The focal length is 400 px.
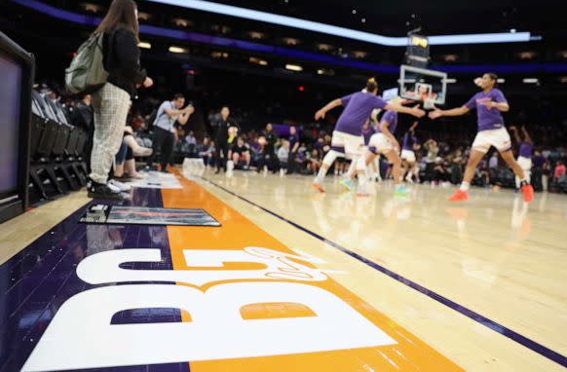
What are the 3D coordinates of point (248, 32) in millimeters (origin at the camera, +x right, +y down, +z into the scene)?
(-1979, -8790, 22790)

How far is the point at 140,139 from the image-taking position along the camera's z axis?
819 centimetres

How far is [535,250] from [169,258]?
1.97 metres

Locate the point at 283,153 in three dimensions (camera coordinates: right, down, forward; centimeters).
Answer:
(-2, -123, 1502)

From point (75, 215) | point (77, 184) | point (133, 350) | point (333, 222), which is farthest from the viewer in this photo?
point (77, 184)

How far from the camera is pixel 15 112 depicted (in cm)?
221

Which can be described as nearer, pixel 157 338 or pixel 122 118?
pixel 157 338

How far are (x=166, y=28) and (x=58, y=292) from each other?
21799 millimetres

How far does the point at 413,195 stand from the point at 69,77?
5456mm

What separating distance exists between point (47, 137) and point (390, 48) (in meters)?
25.1

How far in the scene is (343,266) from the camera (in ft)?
5.16

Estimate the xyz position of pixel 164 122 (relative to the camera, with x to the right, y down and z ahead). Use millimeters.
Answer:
(-2029, -1086, 6791)

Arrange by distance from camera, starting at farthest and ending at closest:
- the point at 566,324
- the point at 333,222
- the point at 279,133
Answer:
the point at 279,133
the point at 333,222
the point at 566,324

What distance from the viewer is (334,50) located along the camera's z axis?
24.8 m

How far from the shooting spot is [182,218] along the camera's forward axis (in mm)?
2401

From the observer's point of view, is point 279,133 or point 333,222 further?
point 279,133

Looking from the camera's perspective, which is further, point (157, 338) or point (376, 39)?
point (376, 39)

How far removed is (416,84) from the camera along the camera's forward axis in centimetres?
1894

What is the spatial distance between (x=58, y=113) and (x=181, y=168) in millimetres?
6914

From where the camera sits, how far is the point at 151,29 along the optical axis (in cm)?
2026

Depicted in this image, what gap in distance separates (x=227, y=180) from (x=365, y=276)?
18.2 feet

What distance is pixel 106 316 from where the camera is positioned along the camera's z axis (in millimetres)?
928

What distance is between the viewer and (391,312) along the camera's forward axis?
1.10 meters
